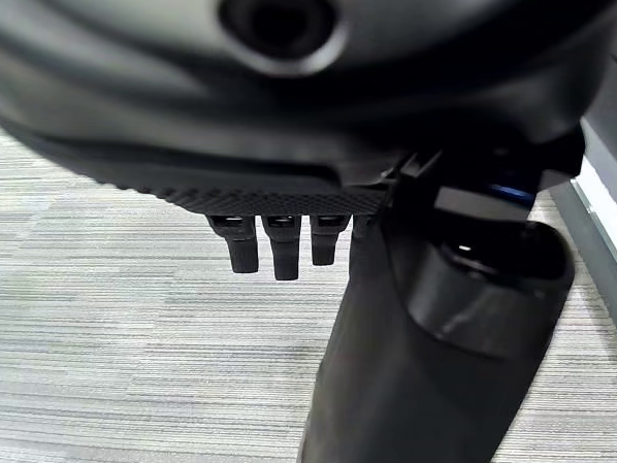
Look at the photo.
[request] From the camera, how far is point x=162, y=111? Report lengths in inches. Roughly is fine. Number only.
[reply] 2
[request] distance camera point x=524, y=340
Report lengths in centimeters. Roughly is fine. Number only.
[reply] 6
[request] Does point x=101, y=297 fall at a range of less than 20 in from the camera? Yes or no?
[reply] No
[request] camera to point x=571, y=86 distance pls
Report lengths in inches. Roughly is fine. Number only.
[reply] 2
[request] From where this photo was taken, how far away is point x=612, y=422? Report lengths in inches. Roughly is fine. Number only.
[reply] 20
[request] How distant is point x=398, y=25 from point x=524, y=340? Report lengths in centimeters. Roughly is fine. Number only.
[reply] 6
